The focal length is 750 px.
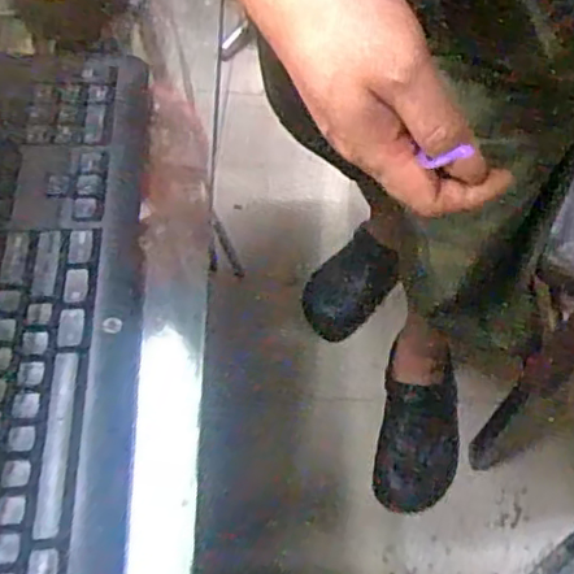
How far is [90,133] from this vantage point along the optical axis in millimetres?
569

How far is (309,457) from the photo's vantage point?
3.965 ft

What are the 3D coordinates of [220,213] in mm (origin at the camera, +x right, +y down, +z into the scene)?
(-114, -135, 1384)

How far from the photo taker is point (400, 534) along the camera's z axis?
1119 mm

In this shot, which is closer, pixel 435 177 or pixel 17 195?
pixel 435 177

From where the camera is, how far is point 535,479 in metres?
1.128

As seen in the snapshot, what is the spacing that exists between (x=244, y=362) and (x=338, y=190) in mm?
357

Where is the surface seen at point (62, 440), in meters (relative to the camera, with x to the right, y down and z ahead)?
(-0.123, 0.086, 0.460)

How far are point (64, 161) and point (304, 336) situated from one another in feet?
2.590

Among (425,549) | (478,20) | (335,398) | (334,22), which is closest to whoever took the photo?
(334,22)

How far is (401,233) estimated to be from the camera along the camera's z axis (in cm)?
126.1

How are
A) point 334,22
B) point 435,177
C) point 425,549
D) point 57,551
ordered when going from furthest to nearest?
point 425,549
point 57,551
point 435,177
point 334,22

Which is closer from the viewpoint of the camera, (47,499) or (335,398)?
(47,499)

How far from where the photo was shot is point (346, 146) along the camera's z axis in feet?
1.157

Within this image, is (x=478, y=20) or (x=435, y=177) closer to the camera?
(x=435, y=177)

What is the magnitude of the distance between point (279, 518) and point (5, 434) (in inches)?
30.63

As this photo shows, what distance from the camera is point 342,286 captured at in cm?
129.8

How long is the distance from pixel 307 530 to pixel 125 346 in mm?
747

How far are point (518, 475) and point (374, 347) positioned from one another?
0.996 ft

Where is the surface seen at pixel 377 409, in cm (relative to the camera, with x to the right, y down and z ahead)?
(14.6, 19.2, 119.3)

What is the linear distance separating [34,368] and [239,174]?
96.1 centimetres

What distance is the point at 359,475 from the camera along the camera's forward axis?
3.806ft

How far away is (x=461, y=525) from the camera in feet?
3.674
